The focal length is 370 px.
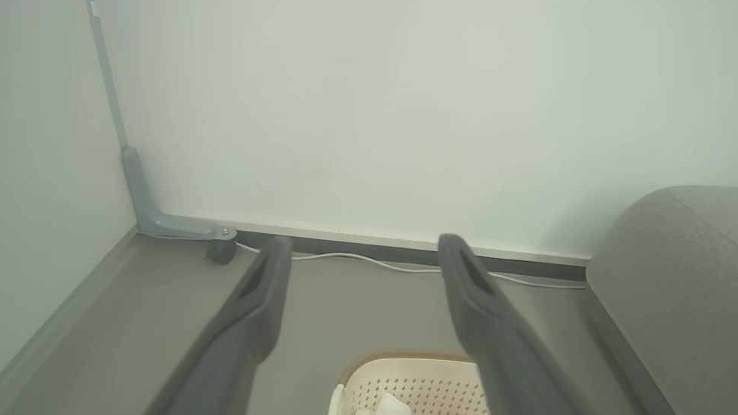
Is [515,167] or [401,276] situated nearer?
[515,167]

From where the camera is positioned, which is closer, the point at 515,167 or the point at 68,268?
the point at 68,268

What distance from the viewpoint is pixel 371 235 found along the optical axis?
0.89m

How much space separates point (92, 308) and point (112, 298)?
0.04 m

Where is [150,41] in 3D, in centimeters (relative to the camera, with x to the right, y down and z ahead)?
(-39.0, -29.8, 66.3)

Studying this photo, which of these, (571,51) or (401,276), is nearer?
(571,51)

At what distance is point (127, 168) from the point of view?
75.2 centimetres

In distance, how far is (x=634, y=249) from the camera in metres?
0.63

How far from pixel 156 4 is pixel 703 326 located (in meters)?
0.97

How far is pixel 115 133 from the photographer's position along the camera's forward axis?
71.7 cm

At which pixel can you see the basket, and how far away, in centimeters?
(416,384), 51.9 centimeters

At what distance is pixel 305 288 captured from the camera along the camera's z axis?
80.1 cm

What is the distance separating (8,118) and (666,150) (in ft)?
3.70

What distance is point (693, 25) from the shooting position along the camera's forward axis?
608 mm

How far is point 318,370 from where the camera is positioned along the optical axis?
2.084 feet

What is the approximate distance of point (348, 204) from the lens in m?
0.84

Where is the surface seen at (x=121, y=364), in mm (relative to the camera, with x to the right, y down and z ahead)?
(-416, 265, 607)

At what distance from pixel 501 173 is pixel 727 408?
513 mm
